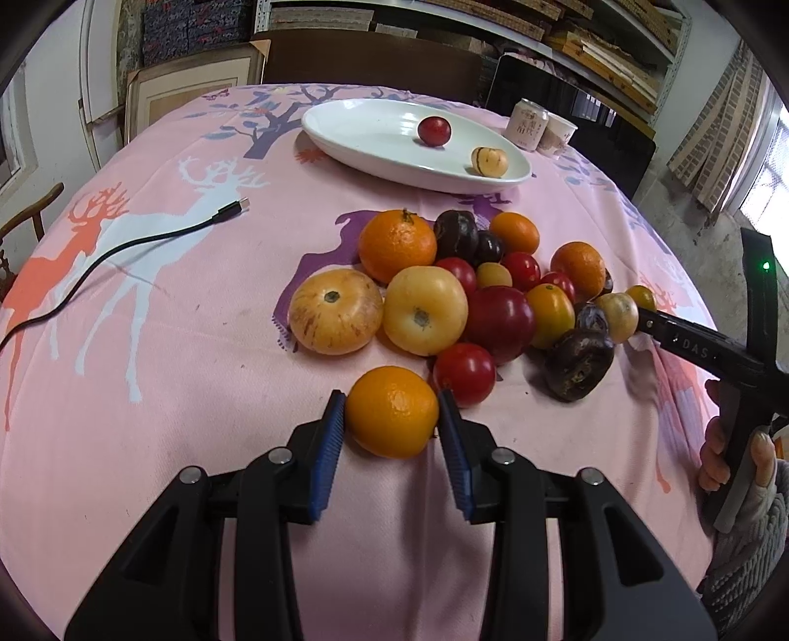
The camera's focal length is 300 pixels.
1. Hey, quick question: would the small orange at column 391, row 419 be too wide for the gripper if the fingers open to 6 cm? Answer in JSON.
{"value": false}
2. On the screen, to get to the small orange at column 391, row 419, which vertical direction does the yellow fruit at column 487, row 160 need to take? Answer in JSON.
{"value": "down"}
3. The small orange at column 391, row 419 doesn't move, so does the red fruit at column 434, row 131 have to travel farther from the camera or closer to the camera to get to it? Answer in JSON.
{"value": "closer"}
